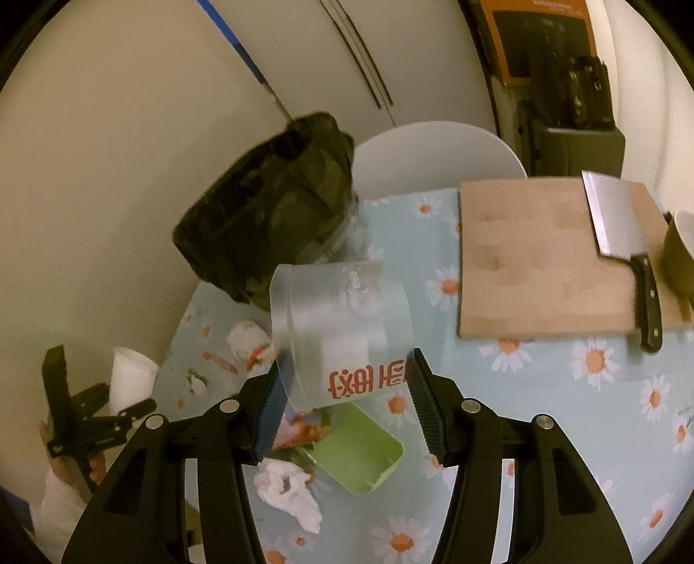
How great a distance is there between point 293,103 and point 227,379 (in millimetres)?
1321

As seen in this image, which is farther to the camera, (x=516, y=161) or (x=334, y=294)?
(x=516, y=161)

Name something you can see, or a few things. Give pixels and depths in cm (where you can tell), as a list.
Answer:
- green card (364,451): 21.5 cm
- clear plastic cup (342,329)
- wooden cutting board (538,256): 24.6 cm
- cleaver (620,226)
- daisy tablecloth (564,411)
- olive cup (681,247)

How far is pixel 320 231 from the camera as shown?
274 millimetres

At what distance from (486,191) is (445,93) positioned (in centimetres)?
96.2

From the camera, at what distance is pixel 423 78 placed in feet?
2.854

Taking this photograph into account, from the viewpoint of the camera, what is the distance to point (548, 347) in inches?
8.18

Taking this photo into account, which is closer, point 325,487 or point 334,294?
point 334,294

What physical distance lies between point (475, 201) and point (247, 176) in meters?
0.365

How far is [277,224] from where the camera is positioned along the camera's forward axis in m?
0.240

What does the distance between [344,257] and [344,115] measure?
3.751 ft

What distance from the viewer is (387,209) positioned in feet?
1.407

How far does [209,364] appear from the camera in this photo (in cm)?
41.6

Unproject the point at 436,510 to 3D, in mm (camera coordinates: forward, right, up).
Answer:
(172, 84, -205)

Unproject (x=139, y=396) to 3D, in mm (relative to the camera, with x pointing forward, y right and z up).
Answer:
(223, -239, -125)

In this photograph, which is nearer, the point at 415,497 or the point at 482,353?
the point at 415,497

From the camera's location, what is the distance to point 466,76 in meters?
0.790

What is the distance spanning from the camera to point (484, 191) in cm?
33.2
